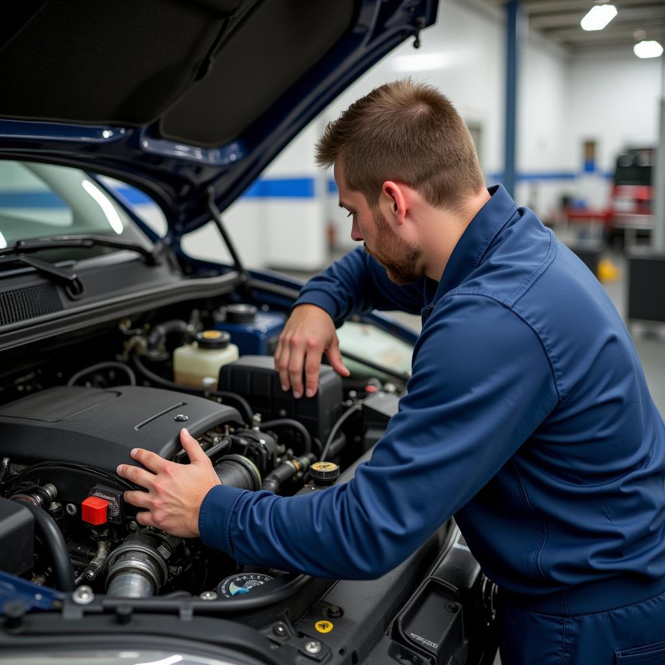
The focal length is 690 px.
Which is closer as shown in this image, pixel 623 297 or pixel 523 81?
pixel 623 297

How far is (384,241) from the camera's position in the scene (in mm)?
1221

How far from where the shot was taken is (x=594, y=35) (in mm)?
13852

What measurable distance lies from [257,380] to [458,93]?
9.30 m

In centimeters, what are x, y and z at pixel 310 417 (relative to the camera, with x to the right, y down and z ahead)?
(-5, 20, 162)

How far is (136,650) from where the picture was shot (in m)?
0.86

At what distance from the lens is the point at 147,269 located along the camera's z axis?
6.48 ft

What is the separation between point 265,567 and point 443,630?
1.05 feet

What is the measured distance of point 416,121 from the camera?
1180 mm

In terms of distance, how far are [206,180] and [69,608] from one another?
151cm

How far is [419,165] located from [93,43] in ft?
2.46

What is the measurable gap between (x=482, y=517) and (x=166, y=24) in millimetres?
1190

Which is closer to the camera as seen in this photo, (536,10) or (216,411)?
(216,411)

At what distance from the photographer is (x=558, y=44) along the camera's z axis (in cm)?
1480

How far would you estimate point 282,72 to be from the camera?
1886 mm

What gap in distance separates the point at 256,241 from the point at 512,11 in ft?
13.6

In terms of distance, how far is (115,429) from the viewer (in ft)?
4.07

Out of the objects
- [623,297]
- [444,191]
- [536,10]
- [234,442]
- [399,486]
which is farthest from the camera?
[536,10]

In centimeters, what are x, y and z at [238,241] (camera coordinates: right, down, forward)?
(-114, -110, 833)

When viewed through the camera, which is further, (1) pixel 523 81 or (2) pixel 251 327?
(1) pixel 523 81

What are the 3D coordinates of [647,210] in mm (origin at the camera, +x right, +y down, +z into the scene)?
(5799, -2240, 12648)

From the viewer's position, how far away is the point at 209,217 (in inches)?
88.9

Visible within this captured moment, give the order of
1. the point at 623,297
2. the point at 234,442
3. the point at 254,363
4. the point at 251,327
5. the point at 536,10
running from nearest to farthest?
1. the point at 234,442
2. the point at 254,363
3. the point at 251,327
4. the point at 623,297
5. the point at 536,10
